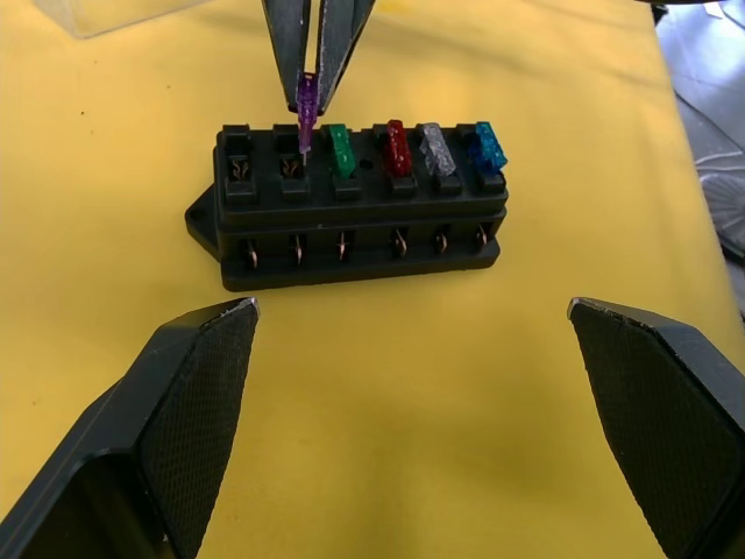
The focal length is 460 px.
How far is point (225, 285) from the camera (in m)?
0.143
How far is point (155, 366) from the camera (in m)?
0.065
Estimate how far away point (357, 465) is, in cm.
12.1
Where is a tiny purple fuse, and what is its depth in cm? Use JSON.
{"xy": [309, 82], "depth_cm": 12.3}
